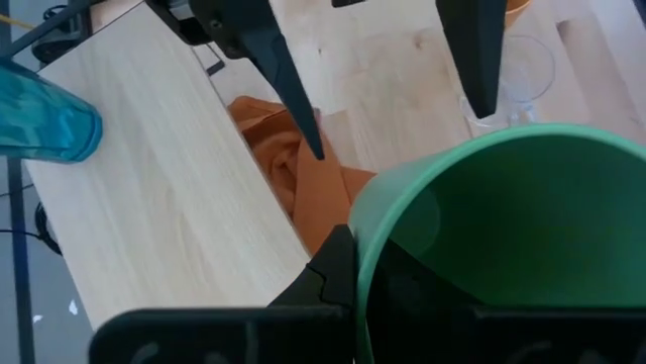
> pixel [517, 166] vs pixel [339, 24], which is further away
Pixel [339, 24]
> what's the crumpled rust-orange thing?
a piece of cloth
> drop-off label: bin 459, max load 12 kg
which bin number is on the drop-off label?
The drop-off label says bin 459.
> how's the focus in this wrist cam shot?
a bit soft and blurry
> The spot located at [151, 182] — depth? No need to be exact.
29 cm
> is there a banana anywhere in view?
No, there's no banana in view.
